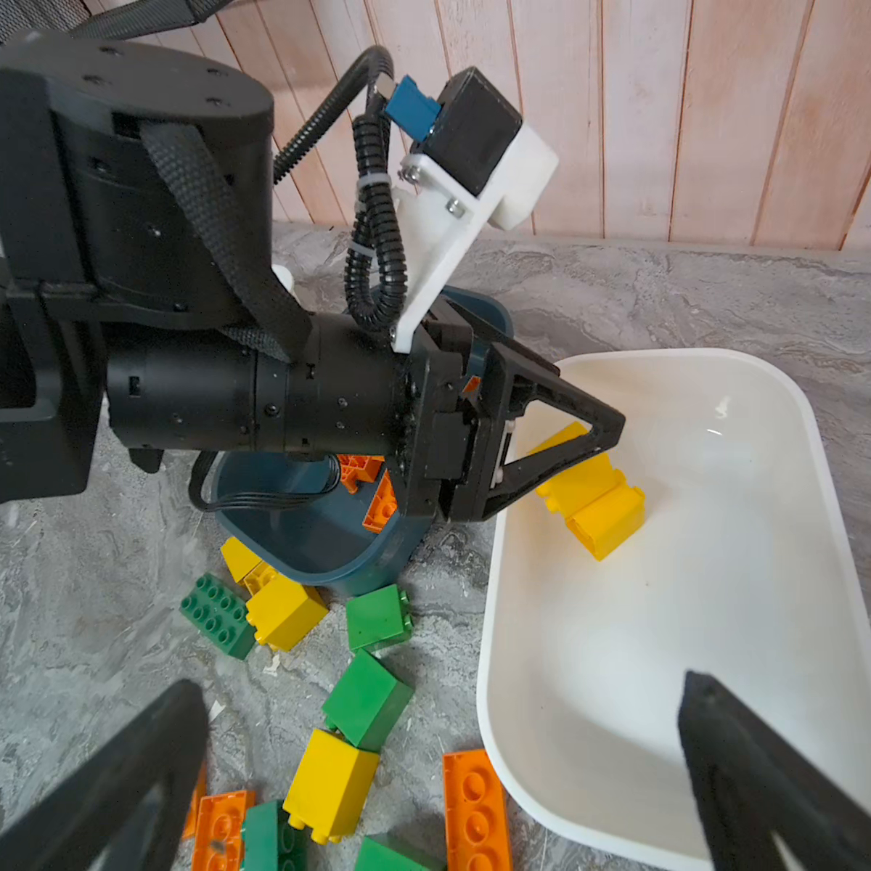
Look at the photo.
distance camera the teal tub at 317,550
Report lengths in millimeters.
380 millimeters
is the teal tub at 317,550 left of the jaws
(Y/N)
Y
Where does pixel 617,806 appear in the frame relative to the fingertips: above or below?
below
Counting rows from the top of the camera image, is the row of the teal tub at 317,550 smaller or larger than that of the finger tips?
smaller
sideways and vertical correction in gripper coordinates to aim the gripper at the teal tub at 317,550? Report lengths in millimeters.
left: 90 millimeters, down: 165 millimeters
